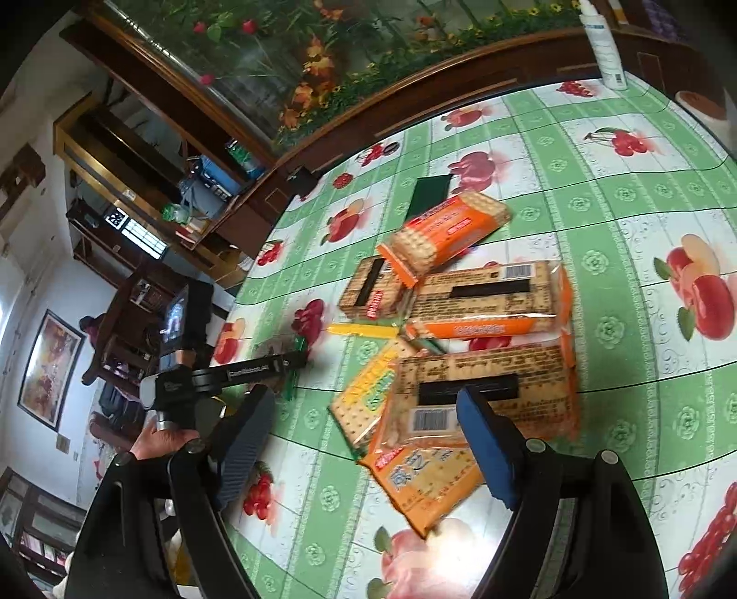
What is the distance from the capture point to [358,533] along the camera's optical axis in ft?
0.54

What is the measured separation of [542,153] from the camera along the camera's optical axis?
23.5cm

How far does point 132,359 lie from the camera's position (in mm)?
2094

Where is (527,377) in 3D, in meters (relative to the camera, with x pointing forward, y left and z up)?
(0.135, -0.089, -0.036)

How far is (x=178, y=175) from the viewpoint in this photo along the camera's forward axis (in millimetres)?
1650

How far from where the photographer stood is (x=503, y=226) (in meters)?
0.23

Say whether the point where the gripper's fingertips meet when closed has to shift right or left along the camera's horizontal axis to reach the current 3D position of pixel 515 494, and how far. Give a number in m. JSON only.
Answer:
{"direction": "right", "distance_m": 0.040}

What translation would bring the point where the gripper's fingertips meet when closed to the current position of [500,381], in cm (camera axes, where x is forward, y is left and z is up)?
(1.1, -7.3, -0.2)

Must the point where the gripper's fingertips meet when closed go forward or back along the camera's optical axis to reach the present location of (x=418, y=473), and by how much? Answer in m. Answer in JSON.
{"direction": "forward", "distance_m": 0.022}

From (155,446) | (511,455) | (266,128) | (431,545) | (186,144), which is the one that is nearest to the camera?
(511,455)

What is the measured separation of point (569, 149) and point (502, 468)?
324 mm

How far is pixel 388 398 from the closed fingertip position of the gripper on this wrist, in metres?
0.04

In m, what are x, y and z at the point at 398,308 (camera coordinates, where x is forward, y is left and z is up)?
(0.232, -0.027, 0.003)

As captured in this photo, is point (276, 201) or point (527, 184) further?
point (276, 201)

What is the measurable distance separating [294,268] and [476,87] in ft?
3.28

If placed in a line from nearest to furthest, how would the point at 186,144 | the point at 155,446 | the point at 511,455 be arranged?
the point at 511,455
the point at 155,446
the point at 186,144

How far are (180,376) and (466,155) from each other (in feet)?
1.30

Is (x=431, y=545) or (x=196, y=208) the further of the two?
(x=196, y=208)

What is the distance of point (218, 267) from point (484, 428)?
7.839 feet

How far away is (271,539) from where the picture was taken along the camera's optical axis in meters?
0.20

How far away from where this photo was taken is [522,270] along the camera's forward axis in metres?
0.17

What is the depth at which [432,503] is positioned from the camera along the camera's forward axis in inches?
5.34

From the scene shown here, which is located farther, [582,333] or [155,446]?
[155,446]

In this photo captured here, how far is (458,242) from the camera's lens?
0.22 metres

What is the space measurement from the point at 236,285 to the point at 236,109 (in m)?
1.53

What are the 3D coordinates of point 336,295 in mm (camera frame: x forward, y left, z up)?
(324, 33, 18)

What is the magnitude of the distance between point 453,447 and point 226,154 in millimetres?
1701
